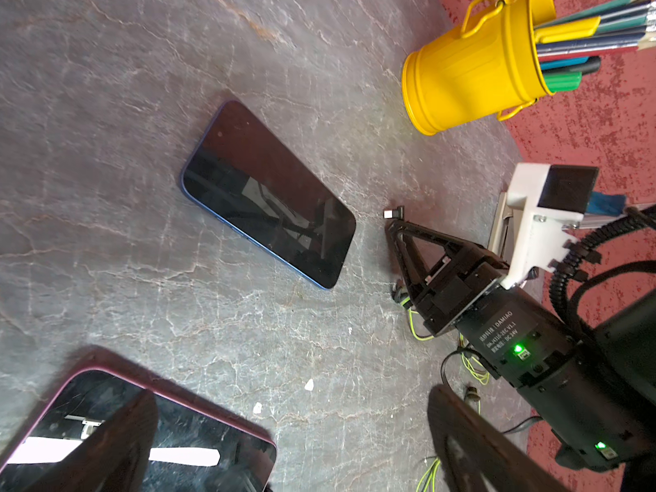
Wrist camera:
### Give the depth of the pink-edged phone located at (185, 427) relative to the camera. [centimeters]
approx. 16.3 centimeters

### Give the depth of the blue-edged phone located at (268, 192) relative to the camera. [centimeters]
approx. 19.8 centimeters

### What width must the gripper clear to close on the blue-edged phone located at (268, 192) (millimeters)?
approx. 71 millimeters

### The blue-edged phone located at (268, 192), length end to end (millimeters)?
approx. 145 millimeters

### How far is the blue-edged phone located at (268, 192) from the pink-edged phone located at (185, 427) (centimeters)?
approx. 14.8 centimeters

